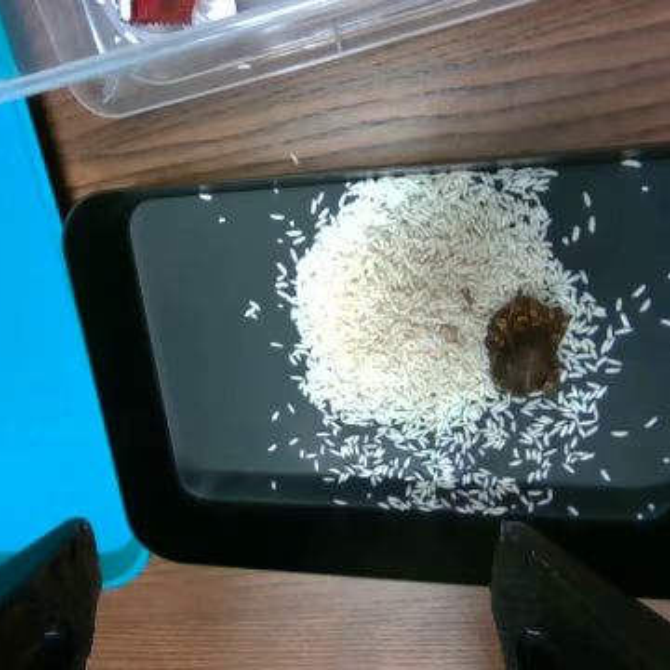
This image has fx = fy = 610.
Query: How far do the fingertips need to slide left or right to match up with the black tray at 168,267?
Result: 6.1 centimeters to the left
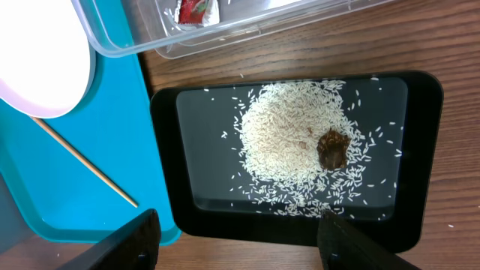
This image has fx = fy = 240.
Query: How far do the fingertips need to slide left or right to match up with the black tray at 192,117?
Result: 5.6 centimeters to the left
